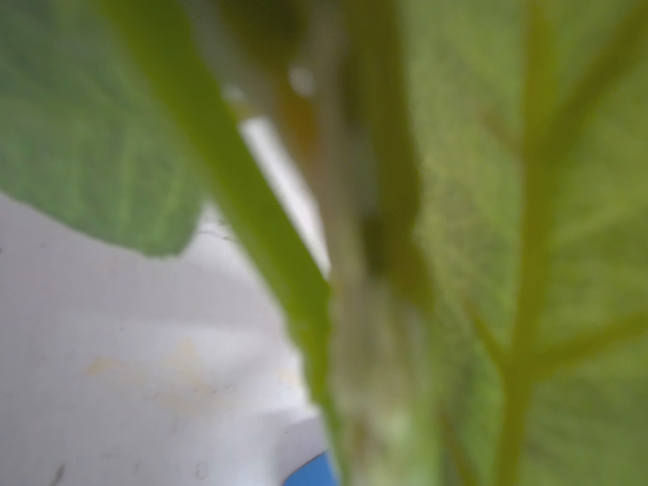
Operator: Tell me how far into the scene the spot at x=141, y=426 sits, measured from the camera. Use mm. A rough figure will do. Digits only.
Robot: 105
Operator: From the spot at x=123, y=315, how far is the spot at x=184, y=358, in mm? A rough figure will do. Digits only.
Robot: 24
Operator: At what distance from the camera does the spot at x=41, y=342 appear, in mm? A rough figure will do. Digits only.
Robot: 97
